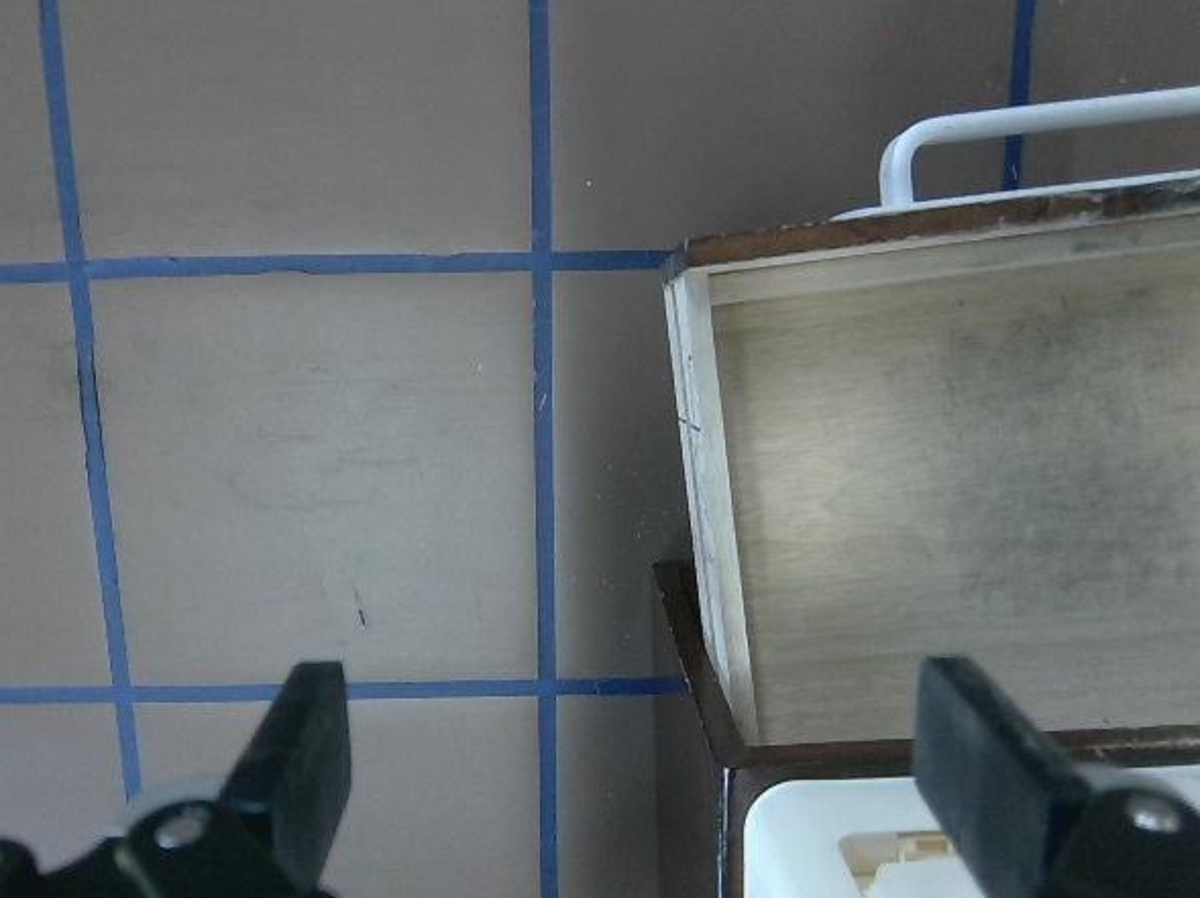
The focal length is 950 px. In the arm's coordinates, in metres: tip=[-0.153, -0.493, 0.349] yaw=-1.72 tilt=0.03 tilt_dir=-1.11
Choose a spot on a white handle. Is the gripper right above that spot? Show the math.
White handle: at (1156, 104)
Going straight down, the gripper lands at: (584, 386)
Offset right in the picture ≈ 0.206 m
Offset up in the picture ≈ 0.118 m
Picture right, in the arm's axes = (cos(yaw), sin(yaw)) = (cos(-1.72), sin(-1.72)) = (-0.149, -0.989)
Picture up, in the arm's axes = (-sin(yaw), cos(yaw)) = (0.989, -0.149)
Move = offset right × picture right + offset up × picture up = 0.206 × (-0.149, -0.989) + 0.118 × (0.989, -0.149) = (0.086, -0.221) m
Target = tip + move = (-0.153, -0.493) + (0.086, -0.221) = (-0.067, -0.714) m
Length of the move = √(0.086² + (-0.221)²) = 0.237 m
Lined up (within 0.02 m)? 0.237 ≥ 0.02, so no
